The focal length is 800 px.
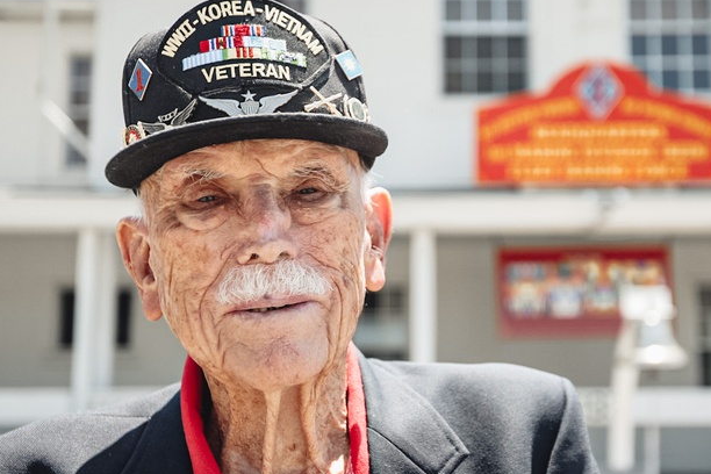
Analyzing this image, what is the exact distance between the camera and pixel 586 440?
152 cm

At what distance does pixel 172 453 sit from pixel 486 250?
10.3 m

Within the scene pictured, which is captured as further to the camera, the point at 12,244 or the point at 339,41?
the point at 12,244

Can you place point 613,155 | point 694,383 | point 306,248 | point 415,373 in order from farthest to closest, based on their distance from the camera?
1. point 694,383
2. point 613,155
3. point 415,373
4. point 306,248

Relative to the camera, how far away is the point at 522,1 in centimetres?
1071

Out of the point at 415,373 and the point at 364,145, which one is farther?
the point at 415,373

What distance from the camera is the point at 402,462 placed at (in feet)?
4.84

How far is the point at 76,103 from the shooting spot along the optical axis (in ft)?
41.8

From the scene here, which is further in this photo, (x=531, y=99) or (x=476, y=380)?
(x=531, y=99)

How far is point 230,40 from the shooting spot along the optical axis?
52.5 inches

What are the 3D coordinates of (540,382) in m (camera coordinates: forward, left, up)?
(1.60, -0.38, -0.30)

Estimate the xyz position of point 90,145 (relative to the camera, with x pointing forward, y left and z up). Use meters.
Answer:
(11.19, 3.56, 1.22)

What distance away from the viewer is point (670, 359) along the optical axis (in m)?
5.35

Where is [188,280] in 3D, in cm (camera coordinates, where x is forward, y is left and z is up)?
(140, 29, -8)

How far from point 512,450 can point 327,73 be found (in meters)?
0.77

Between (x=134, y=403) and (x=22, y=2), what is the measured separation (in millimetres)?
12228

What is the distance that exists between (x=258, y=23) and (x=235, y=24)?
0.04 m

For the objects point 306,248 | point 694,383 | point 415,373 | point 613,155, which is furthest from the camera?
point 694,383

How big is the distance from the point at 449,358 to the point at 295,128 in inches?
411

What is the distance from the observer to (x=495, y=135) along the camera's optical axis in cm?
949

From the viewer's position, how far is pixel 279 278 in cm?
135

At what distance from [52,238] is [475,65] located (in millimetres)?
6893

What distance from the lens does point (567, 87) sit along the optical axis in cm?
929
